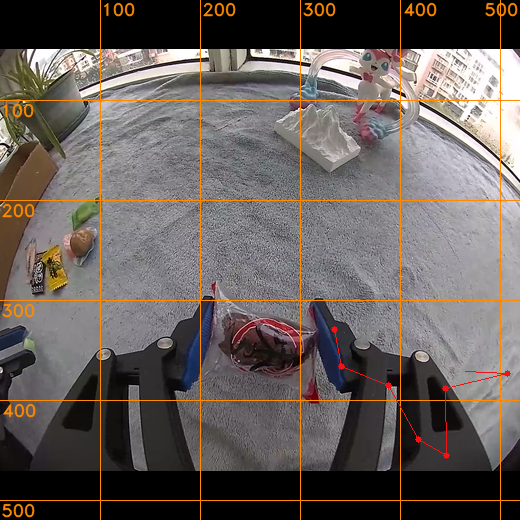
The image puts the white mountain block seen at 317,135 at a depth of 7.1 inches.
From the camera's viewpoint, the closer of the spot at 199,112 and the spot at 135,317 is the spot at 135,317.
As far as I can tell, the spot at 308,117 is 6.9 inches from the camera.
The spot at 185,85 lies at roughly 9.9 inches from the camera.
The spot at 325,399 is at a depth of 4.9 inches.
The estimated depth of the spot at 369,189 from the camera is 7.2 inches.
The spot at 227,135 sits 8.0 inches from the camera.
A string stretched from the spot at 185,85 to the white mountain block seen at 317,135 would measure 10.0 inches.
